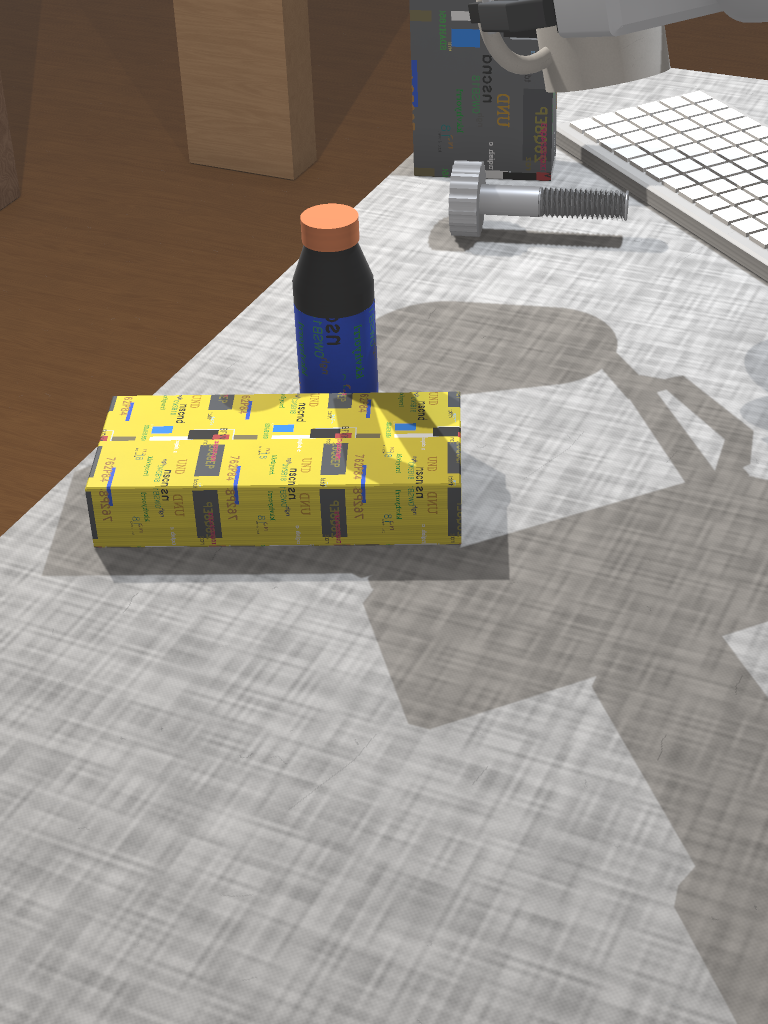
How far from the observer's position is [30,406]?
91.39 inches

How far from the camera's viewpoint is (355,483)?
0.872 m

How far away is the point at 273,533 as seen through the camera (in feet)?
2.915

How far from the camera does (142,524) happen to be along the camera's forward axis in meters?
0.888

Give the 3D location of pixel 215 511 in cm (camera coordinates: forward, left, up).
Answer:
(88.2, 8.2, 0.0)

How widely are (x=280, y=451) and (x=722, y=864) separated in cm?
31.3

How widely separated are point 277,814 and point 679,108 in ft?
2.402

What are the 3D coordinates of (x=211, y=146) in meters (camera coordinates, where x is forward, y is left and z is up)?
(2.893, 0.276, 0.586)

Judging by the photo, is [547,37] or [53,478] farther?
[53,478]

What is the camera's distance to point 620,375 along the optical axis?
1018 mm

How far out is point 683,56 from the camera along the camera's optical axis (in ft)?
10.662

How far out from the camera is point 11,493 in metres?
2.157

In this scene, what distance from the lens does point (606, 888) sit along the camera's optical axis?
0.699m

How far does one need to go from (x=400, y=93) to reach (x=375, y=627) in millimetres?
2443

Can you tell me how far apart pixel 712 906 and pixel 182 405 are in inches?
15.58

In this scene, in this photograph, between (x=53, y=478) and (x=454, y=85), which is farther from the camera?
(x=53, y=478)

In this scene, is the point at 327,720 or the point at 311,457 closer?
the point at 327,720
